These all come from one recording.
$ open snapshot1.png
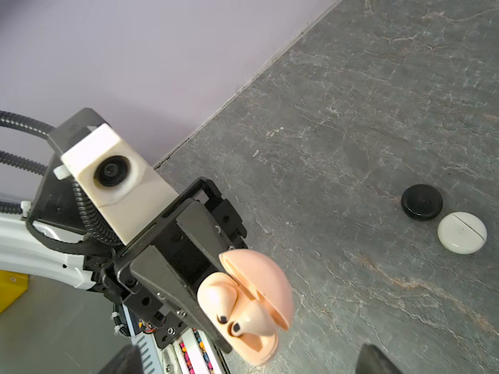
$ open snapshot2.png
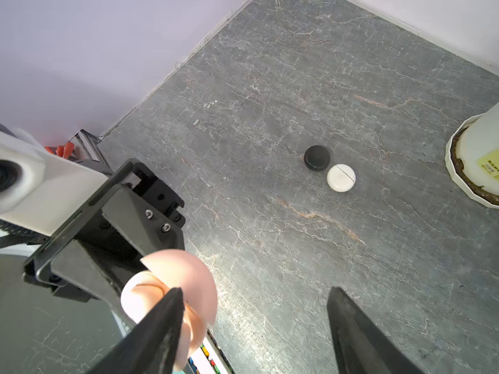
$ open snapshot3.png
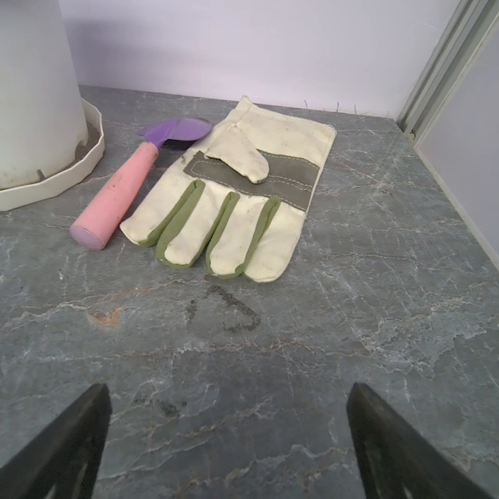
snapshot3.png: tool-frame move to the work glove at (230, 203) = Right by 0.00 m, up by 0.01 m, forward by 0.17 m.
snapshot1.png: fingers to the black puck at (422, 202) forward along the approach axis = 0.29 m.
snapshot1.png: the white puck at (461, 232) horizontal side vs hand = Right.
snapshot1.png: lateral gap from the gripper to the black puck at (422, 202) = Right by 0.24 m.
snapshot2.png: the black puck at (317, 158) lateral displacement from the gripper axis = Right by 0.12 m.
